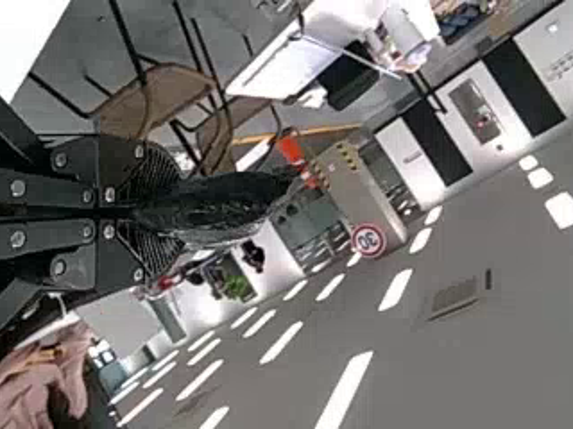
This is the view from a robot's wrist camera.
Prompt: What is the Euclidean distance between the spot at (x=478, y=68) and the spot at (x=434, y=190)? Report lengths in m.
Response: 3.00m

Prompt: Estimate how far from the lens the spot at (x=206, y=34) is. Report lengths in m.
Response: 2.08m

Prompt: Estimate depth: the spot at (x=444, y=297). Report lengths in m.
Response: 4.18m

